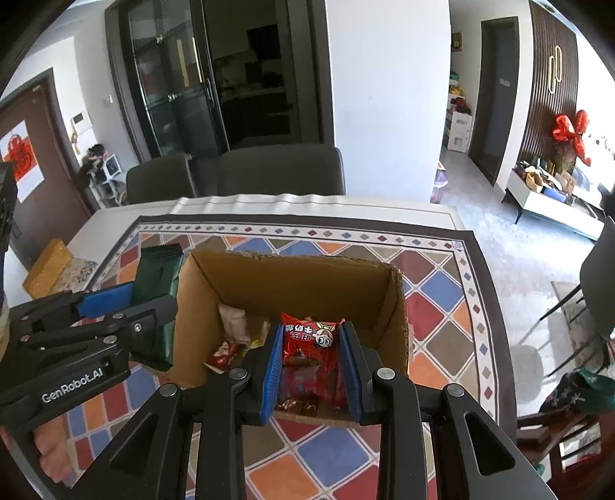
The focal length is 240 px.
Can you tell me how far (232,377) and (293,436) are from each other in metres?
0.24

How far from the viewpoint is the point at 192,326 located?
0.841 ft

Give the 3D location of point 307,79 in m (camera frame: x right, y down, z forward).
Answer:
(-0.017, -1.040, 1.035)

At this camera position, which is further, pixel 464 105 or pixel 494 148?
pixel 464 105

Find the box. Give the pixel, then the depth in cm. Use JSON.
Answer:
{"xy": [300, 277], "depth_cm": 25.3}

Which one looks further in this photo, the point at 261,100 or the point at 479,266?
the point at 261,100

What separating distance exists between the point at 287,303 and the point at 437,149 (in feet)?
4.12

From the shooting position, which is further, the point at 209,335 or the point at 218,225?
the point at 218,225

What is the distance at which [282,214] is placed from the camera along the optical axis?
54.7cm

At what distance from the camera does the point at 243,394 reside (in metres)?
0.07

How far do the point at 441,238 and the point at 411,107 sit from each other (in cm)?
90.3

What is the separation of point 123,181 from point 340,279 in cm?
204.8

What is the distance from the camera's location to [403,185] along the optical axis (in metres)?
1.28

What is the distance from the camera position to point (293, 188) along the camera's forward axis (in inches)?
24.10

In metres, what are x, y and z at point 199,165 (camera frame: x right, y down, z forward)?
(-0.852, -0.763, 1.566)

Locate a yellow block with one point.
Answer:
(46, 265)

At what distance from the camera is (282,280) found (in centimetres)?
26.3

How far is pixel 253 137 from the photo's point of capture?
2977mm

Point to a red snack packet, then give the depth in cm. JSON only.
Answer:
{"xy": [309, 339], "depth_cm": 11.7}

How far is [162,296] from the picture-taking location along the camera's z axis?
13.2 cm
